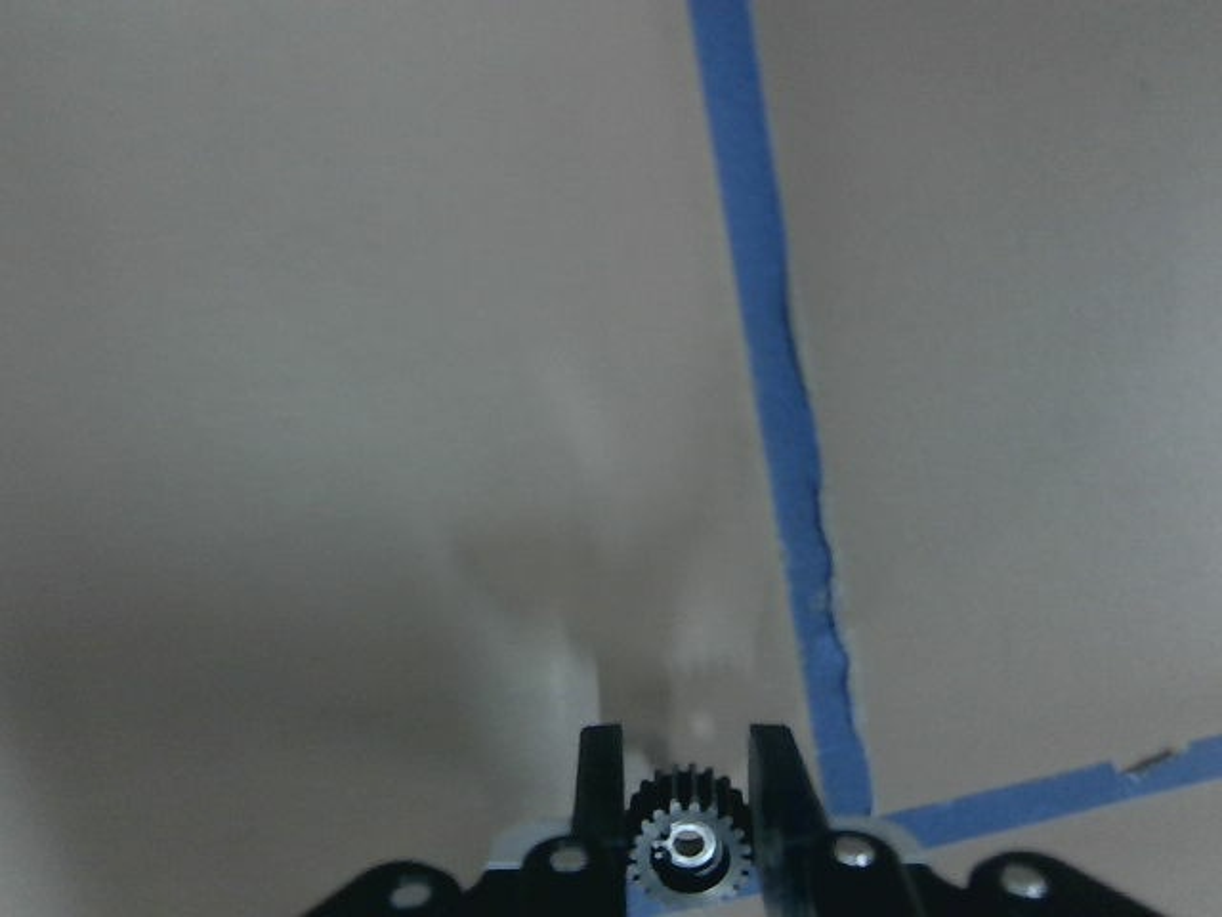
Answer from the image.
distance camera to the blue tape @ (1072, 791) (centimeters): 17.9
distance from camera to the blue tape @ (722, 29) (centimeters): 14.4
